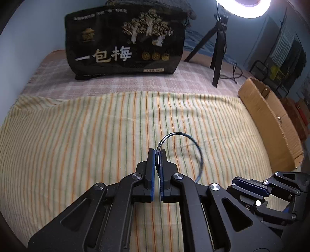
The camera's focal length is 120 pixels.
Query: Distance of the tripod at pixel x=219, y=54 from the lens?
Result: 24.0 centimeters
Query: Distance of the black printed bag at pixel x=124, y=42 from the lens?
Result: 18.0 centimeters
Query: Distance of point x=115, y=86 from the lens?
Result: 20.6 centimeters
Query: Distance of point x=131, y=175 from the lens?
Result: 8.1 centimeters
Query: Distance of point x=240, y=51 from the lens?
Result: 132.2 centimeters
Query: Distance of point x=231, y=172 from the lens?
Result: 14.2 centimeters
